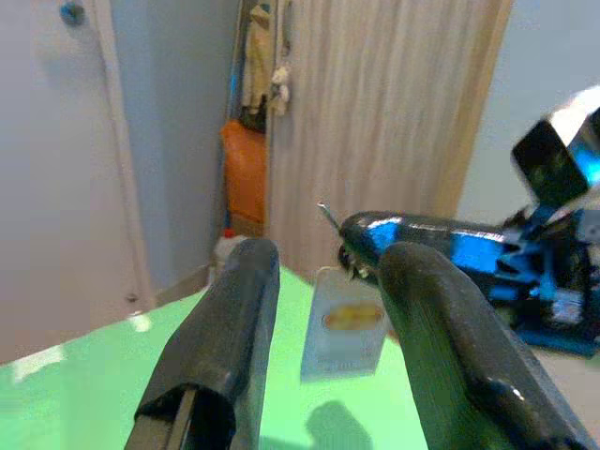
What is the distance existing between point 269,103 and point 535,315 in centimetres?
84.9

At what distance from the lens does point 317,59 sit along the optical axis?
0.819m

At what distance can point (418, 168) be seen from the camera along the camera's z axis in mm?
795

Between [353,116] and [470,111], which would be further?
[353,116]

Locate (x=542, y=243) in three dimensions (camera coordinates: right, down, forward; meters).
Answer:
(0.098, 0.007, 0.157)

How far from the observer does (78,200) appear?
2.795 feet

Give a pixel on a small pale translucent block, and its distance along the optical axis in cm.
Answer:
[341, 323], 21.5 cm

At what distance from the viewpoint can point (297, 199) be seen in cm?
97.2

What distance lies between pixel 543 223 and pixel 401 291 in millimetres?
110

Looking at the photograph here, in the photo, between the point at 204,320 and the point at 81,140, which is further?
the point at 81,140

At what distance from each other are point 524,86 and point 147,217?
882 millimetres

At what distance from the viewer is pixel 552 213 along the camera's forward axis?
0.163m

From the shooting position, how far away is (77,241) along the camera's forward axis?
875 millimetres

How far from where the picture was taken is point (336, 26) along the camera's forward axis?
0.769 meters

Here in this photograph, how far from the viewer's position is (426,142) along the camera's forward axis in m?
0.767

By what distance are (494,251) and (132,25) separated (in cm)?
91.3

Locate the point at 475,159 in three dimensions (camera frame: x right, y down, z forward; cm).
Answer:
(28.2, -10.8, 62.6)

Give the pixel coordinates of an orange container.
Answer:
[247, 173]

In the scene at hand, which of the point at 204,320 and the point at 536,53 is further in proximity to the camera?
the point at 536,53
